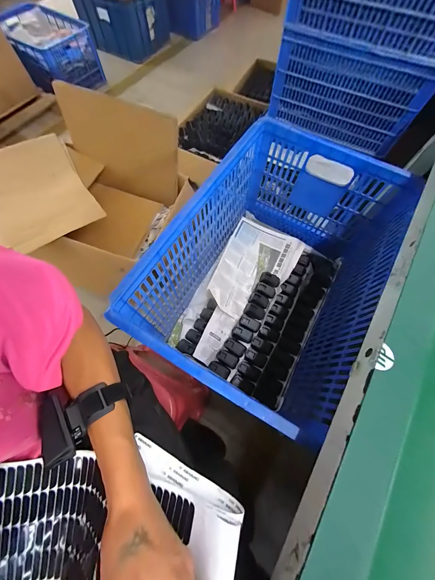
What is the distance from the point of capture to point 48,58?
1420 millimetres

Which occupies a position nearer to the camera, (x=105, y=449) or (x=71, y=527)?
(x=105, y=449)

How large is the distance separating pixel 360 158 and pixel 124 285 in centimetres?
65.5

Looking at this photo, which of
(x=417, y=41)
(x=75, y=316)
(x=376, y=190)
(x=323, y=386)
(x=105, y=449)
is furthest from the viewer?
(x=417, y=41)

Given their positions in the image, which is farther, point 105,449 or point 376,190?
point 376,190

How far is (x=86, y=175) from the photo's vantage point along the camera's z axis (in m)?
0.976

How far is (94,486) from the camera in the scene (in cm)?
29.5

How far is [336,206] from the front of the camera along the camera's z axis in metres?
0.707

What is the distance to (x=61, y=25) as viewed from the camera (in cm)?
149.1

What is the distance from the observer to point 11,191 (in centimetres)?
83.1

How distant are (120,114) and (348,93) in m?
0.853

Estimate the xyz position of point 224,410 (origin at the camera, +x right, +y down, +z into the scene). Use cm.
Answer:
(2.7, 49.2, 91.2)

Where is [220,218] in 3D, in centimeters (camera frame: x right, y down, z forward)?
(0.9, -22.1, 69.2)

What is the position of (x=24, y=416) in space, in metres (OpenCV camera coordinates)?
(-0.210, 0.138, 0.243)

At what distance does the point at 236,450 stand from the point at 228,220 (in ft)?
2.859

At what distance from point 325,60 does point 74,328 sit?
117.8cm

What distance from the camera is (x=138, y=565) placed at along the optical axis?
0.185 m

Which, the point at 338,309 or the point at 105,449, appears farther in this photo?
the point at 338,309

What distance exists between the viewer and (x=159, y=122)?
77.8cm

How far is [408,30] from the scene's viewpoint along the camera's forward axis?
676 millimetres

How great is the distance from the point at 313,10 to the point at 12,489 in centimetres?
136.3

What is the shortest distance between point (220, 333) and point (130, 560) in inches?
22.07

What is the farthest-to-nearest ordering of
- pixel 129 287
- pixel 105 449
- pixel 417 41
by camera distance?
pixel 417 41, pixel 129 287, pixel 105 449
